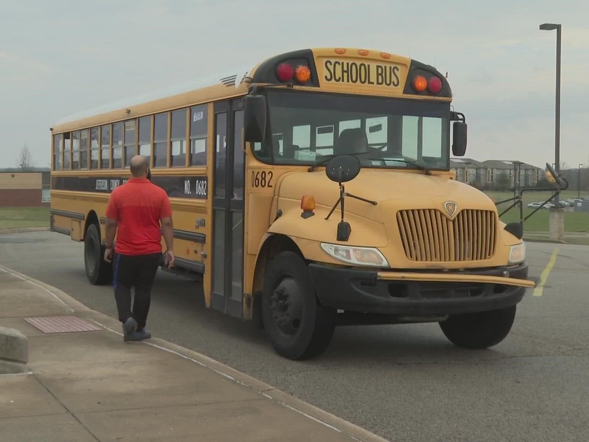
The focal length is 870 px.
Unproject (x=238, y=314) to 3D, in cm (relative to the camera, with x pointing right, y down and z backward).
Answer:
(-54, 91, -853)

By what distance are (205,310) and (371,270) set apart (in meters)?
4.31

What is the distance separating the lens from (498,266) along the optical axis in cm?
745

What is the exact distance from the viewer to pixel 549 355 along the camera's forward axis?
8295 mm

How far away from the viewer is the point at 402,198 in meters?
7.19

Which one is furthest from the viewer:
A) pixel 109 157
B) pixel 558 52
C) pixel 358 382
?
pixel 558 52

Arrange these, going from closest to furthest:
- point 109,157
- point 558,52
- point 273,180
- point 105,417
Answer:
point 105,417, point 273,180, point 109,157, point 558,52

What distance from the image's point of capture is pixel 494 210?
7528 millimetres

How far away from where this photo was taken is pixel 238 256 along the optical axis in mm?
8550

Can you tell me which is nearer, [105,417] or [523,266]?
[105,417]

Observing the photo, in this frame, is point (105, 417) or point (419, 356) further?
point (419, 356)

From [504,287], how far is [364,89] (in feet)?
7.95

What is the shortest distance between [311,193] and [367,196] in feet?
1.93

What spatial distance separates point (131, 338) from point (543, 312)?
572cm

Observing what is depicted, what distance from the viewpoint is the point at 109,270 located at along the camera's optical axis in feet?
41.9

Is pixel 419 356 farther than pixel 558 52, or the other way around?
pixel 558 52

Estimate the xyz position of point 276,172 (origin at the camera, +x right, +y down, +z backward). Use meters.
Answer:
(-0.17, -0.46, -8.21)

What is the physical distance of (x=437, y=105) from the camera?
8.94 m

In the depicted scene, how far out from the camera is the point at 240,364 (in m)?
7.52

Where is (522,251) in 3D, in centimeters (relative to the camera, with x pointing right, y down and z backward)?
(203, 27, -785)

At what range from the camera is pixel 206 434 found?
5048mm

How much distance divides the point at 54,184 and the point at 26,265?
2.13 meters

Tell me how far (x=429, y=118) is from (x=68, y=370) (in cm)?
441
